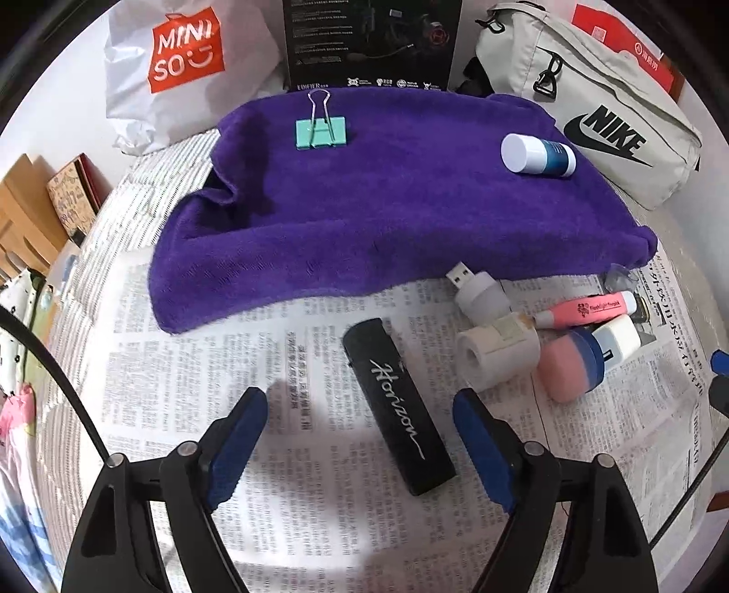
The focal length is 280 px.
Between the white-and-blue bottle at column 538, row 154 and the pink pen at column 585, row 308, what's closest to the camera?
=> The pink pen, by the look of it.
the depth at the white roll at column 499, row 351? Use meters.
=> 0.104 m, roughly.
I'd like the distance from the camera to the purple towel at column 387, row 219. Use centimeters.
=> Approximately 12.0 cm.
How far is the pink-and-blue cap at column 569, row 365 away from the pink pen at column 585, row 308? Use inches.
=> Somewhere around 1.7 in.
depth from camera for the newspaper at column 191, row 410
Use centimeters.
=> Close to 11.5 cm.
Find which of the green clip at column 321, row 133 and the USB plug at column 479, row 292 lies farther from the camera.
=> I think the green clip.
